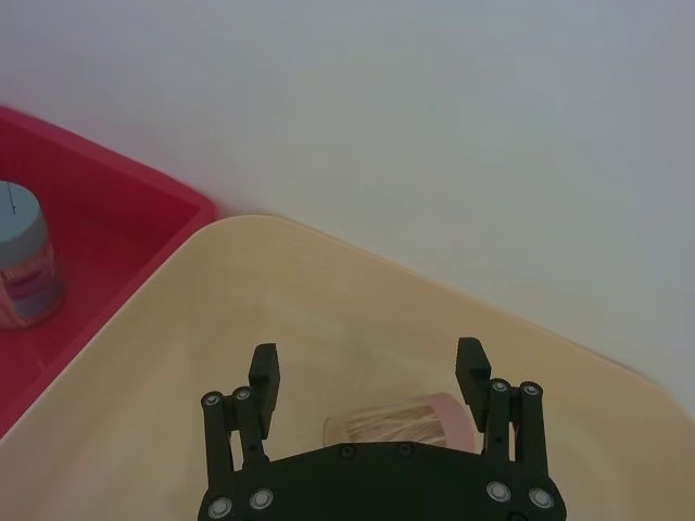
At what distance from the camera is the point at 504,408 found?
13.8cm

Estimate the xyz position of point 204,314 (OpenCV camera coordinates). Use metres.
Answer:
(-0.099, 0.037, 0.293)

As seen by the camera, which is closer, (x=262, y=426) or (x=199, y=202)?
(x=262, y=426)

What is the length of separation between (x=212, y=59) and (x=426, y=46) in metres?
0.12

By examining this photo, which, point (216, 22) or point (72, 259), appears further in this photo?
point (72, 259)

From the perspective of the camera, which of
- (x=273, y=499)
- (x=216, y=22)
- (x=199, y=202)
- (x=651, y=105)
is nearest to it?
(x=273, y=499)

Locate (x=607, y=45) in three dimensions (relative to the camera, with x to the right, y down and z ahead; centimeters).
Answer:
(10.1, -8.5, 16.6)

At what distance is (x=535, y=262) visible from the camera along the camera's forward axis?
249 millimetres

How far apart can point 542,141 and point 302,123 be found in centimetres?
12.5

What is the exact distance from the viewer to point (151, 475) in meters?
0.23

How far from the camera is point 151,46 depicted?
0.23 metres

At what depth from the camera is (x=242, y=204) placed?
288 mm

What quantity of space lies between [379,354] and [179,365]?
13.8 centimetres

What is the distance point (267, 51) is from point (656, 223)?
213 millimetres

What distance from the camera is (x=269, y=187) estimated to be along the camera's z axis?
0.898 ft

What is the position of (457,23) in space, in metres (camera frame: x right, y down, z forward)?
(0.046, -0.100, 0.178)

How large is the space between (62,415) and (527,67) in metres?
0.26

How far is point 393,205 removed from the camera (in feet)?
0.83

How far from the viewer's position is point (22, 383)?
0.24 m

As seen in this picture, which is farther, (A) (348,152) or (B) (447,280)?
(B) (447,280)

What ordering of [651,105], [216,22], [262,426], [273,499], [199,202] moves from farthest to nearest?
[199,202]
[216,22]
[651,105]
[262,426]
[273,499]

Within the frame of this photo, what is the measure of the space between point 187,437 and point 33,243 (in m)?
0.14

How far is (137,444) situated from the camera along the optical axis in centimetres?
24.0
